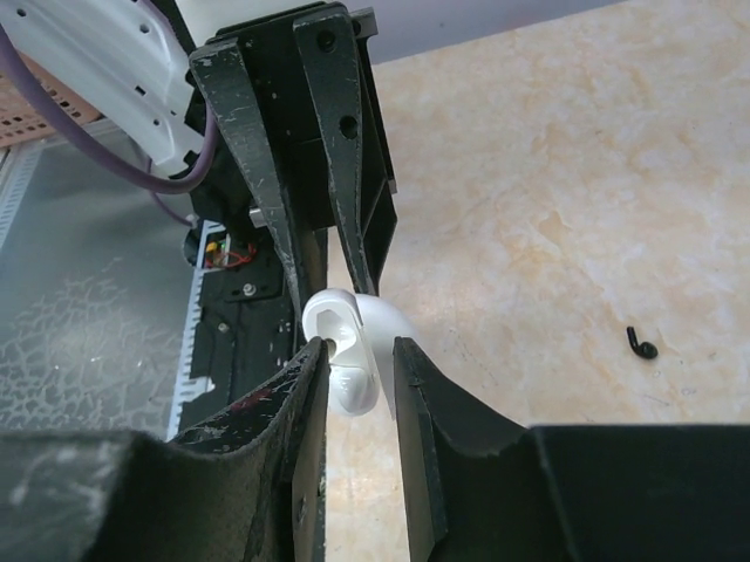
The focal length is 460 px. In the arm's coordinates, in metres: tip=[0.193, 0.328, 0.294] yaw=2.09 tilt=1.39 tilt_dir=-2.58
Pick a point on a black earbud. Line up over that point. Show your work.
Black earbud: pixel (645, 350)
Where the gripper would land: (372, 361)
Error right in the picture: about 0.178 m
Error up in the picture: about 0.084 m
Picture right, in the arm's axes = (cos(yaw), sin(yaw)) = (cos(2.09), sin(2.09)) = (-0.496, 0.868)
Picture up, in the arm's axes = (-sin(yaw), cos(yaw)) = (-0.868, -0.496)
Move = error right * picture right + error up * picture up = 0.178 * (-0.496, 0.868) + 0.084 * (-0.868, -0.496) = (-0.161, 0.113) m
Target = tip + move = (0.193, 0.328) + (-0.161, 0.113) = (0.032, 0.441) m
Distance to move = sqrt((-0.161)^2 + 0.113^2) = 0.197 m
Lined up before moving (within 0.02 m)? 0.197 >= 0.02, so no
